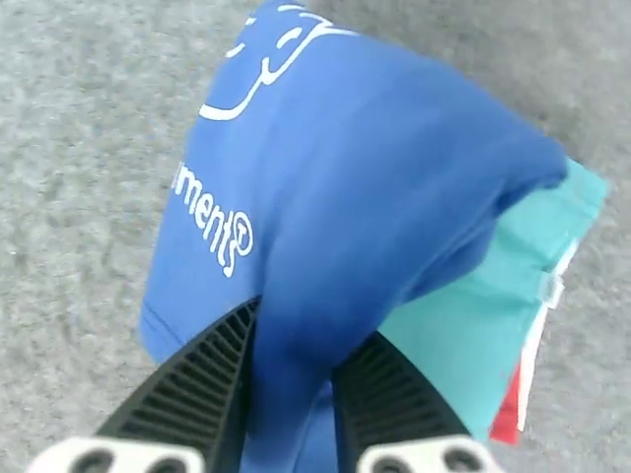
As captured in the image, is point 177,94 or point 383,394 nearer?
point 383,394

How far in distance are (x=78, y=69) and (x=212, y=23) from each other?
0.077 m

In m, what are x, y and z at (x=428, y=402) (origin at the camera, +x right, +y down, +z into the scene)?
(0.023, 0.034, 0.089)

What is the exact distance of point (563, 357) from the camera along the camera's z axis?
282mm

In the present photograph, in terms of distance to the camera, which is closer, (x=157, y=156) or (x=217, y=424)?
(x=217, y=424)

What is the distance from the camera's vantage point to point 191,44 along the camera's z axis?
0.245m

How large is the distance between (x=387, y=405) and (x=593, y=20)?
0.272 meters

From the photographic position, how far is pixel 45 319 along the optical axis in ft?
0.849

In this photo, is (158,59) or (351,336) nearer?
(351,336)

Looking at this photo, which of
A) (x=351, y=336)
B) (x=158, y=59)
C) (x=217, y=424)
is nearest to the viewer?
(x=217, y=424)

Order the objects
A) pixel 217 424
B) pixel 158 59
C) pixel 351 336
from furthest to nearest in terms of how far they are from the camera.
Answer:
pixel 158 59, pixel 351 336, pixel 217 424

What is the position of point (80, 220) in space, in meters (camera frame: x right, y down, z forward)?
(-0.129, -0.007, 0.253)

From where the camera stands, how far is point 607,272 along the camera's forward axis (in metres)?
0.278

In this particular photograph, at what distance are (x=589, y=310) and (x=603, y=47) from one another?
0.517 feet

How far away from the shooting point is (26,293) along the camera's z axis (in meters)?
0.256

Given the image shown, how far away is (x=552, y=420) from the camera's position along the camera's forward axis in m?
0.287

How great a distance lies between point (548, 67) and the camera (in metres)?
0.259

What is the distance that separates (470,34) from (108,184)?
0.220 metres

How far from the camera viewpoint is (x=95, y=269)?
10.12 inches

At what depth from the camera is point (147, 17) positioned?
0.242m

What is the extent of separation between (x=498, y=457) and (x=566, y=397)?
5.8cm

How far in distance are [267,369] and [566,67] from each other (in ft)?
0.820

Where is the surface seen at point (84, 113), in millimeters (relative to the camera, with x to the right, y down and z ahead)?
(-124, -65, 246)
